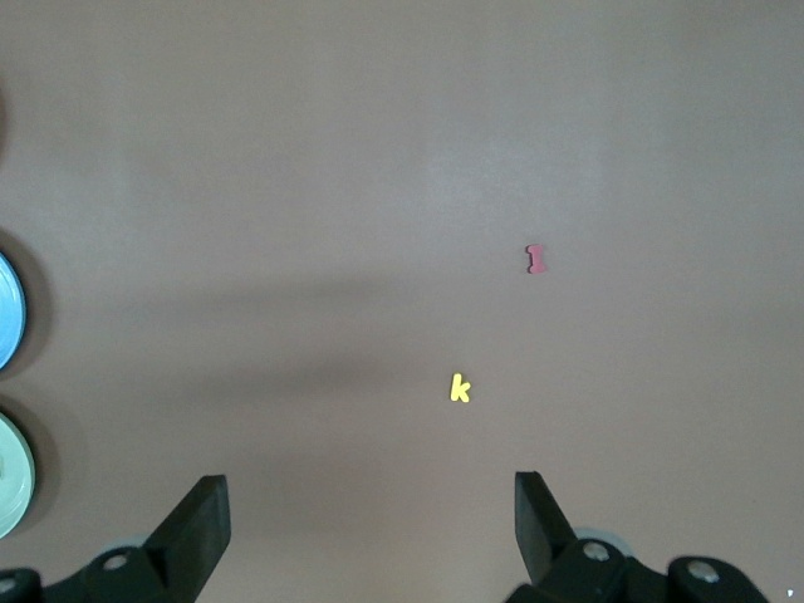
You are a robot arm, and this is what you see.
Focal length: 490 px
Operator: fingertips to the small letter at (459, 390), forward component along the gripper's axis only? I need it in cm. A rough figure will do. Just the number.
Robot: 41
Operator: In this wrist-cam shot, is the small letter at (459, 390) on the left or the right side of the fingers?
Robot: right
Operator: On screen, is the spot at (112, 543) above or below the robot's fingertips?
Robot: below
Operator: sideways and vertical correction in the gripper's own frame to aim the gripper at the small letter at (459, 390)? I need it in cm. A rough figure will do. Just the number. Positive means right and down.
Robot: [8, 9]
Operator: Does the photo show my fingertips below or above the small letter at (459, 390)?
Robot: below
